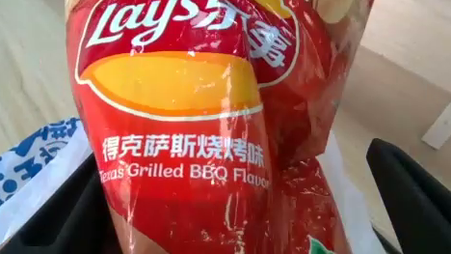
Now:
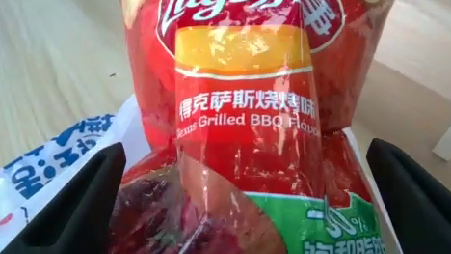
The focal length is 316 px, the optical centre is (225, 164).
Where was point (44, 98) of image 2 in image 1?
[12, 107]
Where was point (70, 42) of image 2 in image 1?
[35, 39]
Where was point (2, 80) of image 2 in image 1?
out of view
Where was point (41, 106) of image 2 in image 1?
[9, 116]
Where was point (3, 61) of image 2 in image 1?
out of view
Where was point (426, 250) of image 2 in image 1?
on the gripper
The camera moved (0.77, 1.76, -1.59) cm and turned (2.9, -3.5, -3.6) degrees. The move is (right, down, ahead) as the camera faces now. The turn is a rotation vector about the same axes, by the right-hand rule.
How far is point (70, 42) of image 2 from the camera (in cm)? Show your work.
Same point in image 1: (35, 39)
Lens distortion: small
Without the rotation = (35, 39) rotated by (-2.9, 3.5, 3.6) degrees = (71, 50)
Shift in y = 50 - 42 = 8 px, too small to triangulate
Depth ≈ 42.8 cm
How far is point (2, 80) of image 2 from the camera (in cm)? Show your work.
Same point in image 1: out of view, so can't triangulate
Depth ≈ 35.0 cm
